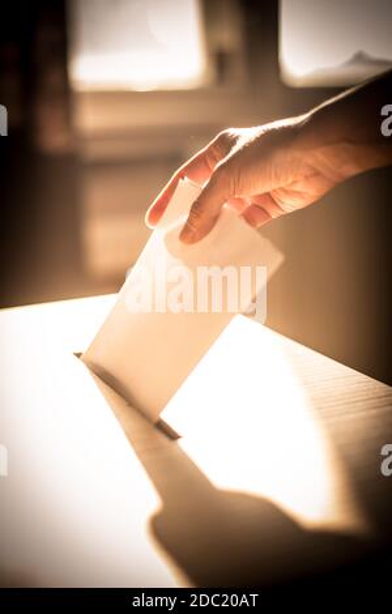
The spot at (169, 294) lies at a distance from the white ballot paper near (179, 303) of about 0.4 in.
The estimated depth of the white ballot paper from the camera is 24.5 in.
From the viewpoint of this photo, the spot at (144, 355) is 25.3 in away.
